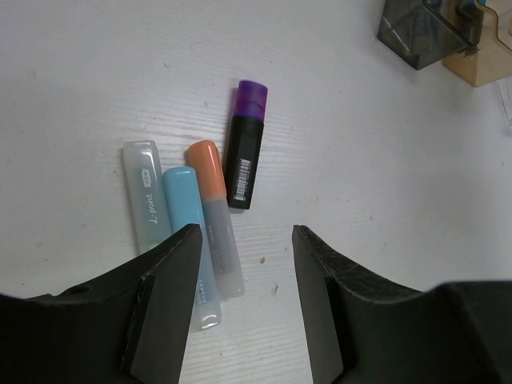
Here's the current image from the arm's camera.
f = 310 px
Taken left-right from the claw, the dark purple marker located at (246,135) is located 0.4 centimeters to the left.
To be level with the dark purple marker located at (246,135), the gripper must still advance 11.4 centimeters.
